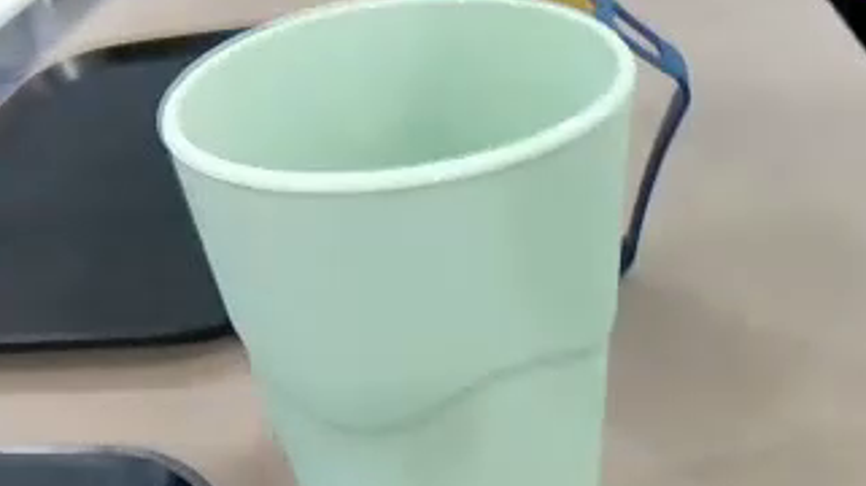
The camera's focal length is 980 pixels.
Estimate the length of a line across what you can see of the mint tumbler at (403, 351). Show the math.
True size: about 7.2 cm
Edges: (266, 403), (620, 271)
Apparent size = sqrt((620 - 266)^2 + (403 - 271)^2) = 378 px
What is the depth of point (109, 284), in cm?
39.6
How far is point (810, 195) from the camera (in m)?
0.445
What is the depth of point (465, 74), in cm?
20.6
